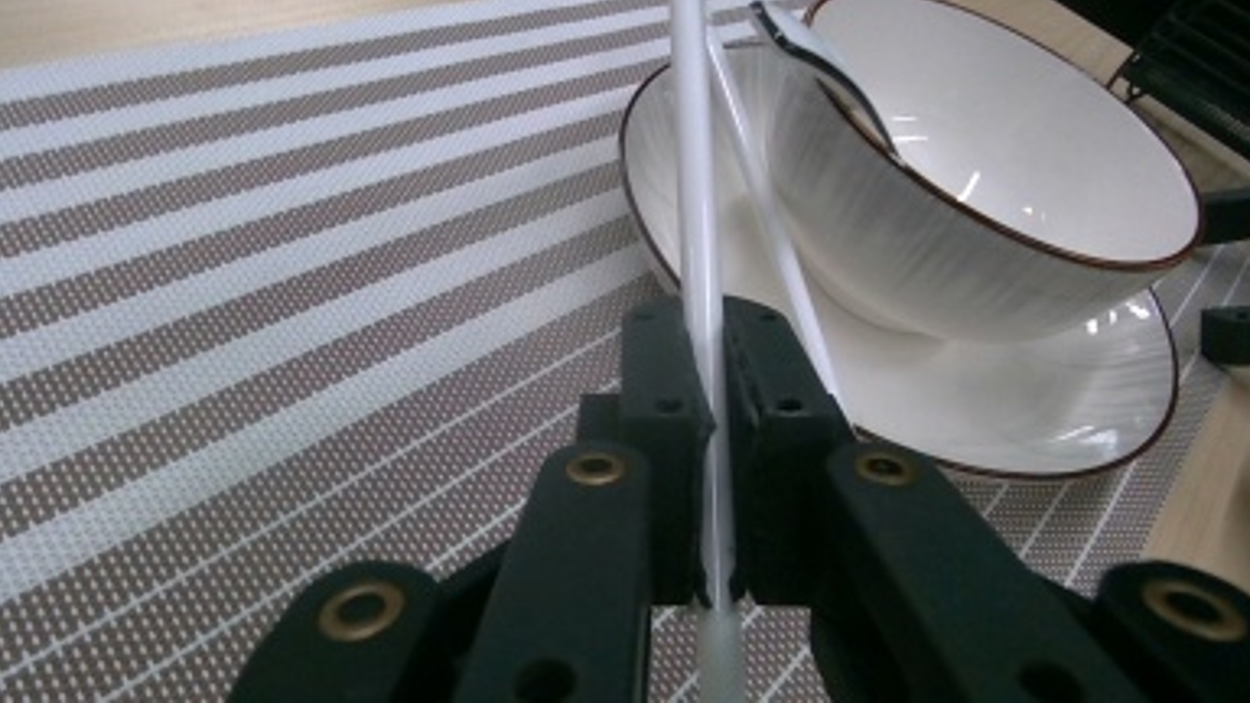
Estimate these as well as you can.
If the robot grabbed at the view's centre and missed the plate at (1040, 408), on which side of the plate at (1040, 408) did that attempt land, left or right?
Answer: left
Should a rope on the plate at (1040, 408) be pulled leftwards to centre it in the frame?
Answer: yes
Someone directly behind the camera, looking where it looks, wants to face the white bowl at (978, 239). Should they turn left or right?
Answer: right
